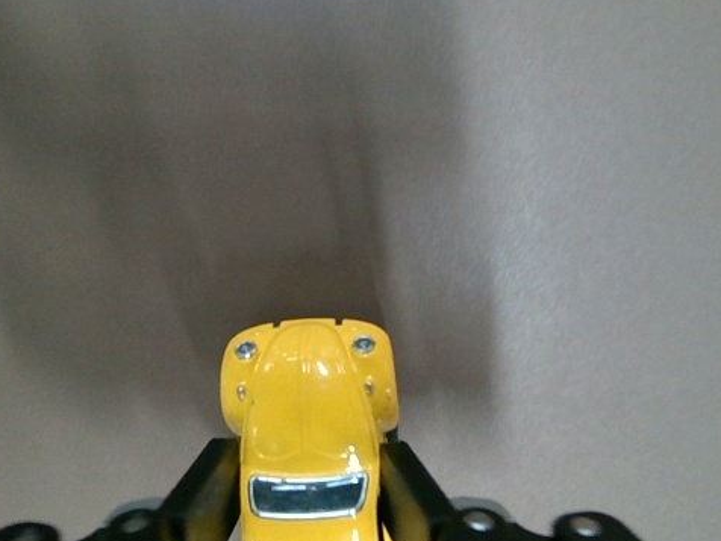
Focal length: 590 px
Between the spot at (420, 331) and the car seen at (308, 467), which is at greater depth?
Probably the spot at (420, 331).

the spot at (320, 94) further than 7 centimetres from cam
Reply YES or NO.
YES

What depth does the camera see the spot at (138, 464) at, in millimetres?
172 millimetres from the camera.

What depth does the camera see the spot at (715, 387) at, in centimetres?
Approximately 16.4 centimetres.

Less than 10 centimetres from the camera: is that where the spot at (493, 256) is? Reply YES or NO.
NO

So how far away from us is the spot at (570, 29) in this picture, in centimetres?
It's about 14.5 centimetres away.

